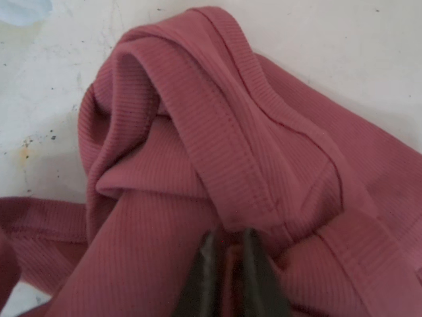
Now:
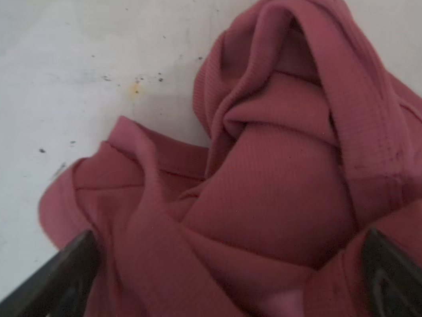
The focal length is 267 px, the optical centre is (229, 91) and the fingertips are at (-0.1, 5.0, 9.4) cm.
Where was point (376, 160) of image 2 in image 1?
[253, 213]
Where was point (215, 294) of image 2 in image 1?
out of view
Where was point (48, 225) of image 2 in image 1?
out of view
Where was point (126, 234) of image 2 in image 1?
out of view
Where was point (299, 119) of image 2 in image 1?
[168, 181]
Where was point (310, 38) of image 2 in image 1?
[158, 88]
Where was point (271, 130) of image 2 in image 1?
[142, 197]
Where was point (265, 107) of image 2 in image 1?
[134, 171]
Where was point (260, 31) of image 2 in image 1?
[118, 82]
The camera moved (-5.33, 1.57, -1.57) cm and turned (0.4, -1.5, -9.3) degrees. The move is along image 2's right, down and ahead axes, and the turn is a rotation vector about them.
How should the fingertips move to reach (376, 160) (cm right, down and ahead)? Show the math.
Same point in image 1: (253, 213)
Lens distortion: small
With the camera's turn undone = (253, 213) rotated by (-0.4, 1.5, 9.3) degrees = (240, 218)
Parallax in x = 240 − 376 = -136 px
Pixels from centre = 240 − 229 = 11 px
Depth = (focal length × move right − pixels from centre × move ahead) ÷ parallax = (267 × (-5.33) − 11 × (-1.57)) ÷ (-136) = (-1423.11 − (-17.27)) ÷ (-136) = -1405.84 ÷ (-136) = 10.3 cm
Right of the camera ≈ 5.7 cm
Down from the camera ≈ 2.5 cm
From the fingertips = (right, down, depth) − fingertips = (5.7, 2.5, 10.3) − (-0.1, 5.0, 9.4) = (5.8, -2.5, 0.9) cm
Between the fingers? no
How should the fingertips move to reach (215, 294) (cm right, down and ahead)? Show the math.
Same point in image 1: out of view, so can't triangulate
Depth ≈ 7.8 cm
Right of the camera ≈ -0.4 cm
Down from the camera ≈ 5.6 cm
From the fingertips = (right, down, depth) − fingertips = (-0.4, 5.6, 7.8) − (-0.1, 5.0, 9.4) = (-0.3, 0.6, -1.6) cm
Between the fingers? yes
